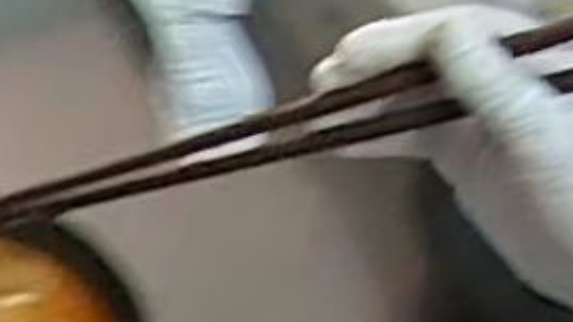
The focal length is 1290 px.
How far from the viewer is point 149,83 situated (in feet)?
2.755

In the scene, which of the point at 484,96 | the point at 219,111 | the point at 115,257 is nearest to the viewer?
the point at 484,96

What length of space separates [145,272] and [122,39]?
21.8 centimetres

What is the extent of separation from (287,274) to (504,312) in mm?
133

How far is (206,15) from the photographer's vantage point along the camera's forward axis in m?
0.863

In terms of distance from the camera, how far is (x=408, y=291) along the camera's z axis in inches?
28.00

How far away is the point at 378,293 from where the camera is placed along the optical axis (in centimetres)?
70.8

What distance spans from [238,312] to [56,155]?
0.245 metres

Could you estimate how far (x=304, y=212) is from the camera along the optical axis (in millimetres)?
666

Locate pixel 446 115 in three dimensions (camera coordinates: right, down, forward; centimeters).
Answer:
(5.5, -1.6, 44.1)

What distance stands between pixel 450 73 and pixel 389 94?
0.084 ft

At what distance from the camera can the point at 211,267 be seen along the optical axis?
673 millimetres

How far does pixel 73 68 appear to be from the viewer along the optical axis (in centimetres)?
85.2

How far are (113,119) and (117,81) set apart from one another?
30mm

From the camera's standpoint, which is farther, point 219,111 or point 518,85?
point 219,111

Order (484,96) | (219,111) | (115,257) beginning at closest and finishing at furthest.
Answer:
(484,96) → (115,257) → (219,111)

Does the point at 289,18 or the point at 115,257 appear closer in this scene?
the point at 115,257

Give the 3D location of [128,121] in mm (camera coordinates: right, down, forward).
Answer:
(-105, -26, 851)

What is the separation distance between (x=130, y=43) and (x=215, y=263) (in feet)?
0.726

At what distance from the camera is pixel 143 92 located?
83.9cm

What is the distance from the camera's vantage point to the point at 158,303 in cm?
68.0

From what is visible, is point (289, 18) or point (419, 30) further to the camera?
point (289, 18)

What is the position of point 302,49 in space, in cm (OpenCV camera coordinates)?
(1.1, -7.7, 89.3)
